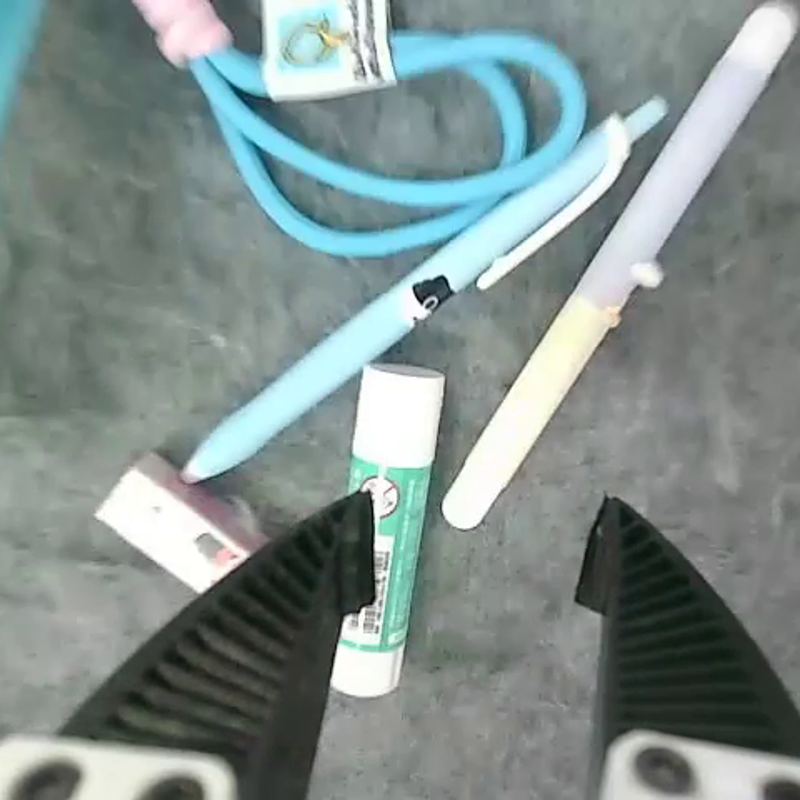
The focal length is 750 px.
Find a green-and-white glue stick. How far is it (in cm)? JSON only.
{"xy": [390, 527], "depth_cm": 18.8}
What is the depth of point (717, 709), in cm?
8.5
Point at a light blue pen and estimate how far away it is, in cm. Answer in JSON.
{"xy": [424, 309], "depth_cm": 18.8}
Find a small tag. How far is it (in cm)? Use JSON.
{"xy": [327, 37], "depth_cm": 18.1}
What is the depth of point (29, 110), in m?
0.198
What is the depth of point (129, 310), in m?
0.204
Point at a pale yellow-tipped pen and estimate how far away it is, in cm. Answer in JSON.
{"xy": [624, 259], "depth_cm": 18.9}
